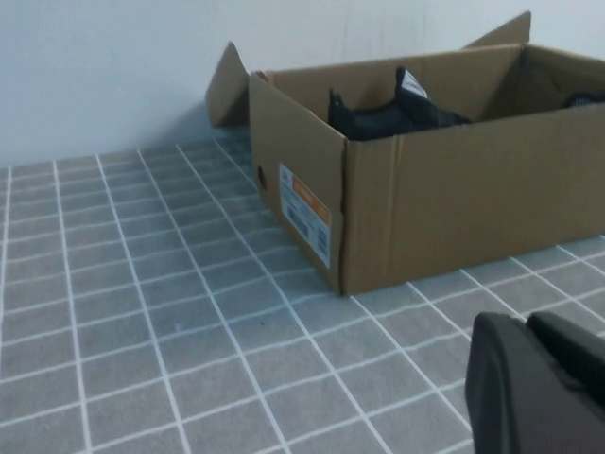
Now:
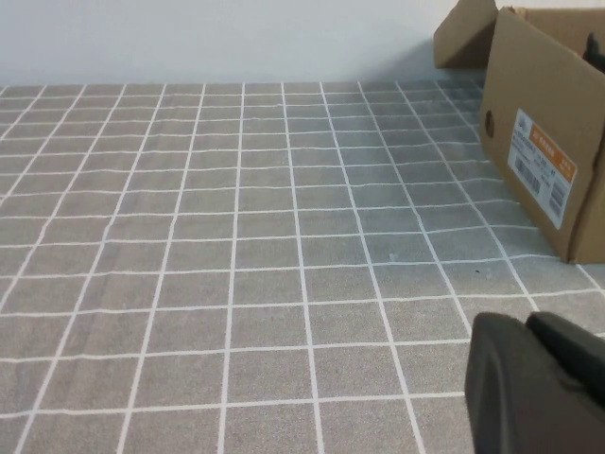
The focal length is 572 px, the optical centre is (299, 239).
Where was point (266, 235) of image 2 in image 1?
[36, 332]
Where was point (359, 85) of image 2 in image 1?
[139, 153]
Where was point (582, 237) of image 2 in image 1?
[349, 272]
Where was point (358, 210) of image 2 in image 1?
[141, 284]
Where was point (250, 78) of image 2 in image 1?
[18, 160]
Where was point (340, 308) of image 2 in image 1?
[123, 397]
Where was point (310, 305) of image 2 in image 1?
[88, 403]
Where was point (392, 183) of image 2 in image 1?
[177, 248]
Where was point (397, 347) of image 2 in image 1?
[185, 425]
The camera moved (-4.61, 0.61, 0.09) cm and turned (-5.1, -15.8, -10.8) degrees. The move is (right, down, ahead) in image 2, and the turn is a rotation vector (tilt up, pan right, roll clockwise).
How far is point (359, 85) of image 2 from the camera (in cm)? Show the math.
Match in image 1: (139, 153)
Lens distortion: small
Without the rotation = (139, 153) rotated by (5.1, 15.8, 10.8) degrees = (322, 90)
Shift in x = 322 - 359 = -37 px
Pixels from centre = 322 - 299 = 23 px
Depth = (focal length · move right - pixels from centre · move ahead) / shift = (572 · (-4.61) - 23 · 0.09) / (-37) = (-2636.92 - 2.07) / (-37) = -2638.99 / (-37) = 71.3 cm
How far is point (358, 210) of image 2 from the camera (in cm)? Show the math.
Match in image 1: (141, 284)
Lens distortion: small
Without the rotation = (141, 284) rotated by (5.1, 15.8, 10.8) degrees = (301, 218)
Shift in x = 301 - 358 = -57 px
Pixels from centre = 301 - 299 = 2 px
Depth = (focal length · move right - pixels from centre · move ahead) / shift = (572 · (-4.61) - 2 · 0.09) / (-57) = (-2636.92 - 0.18) / (-57) = -2637.1 / (-57) = 46.3 cm
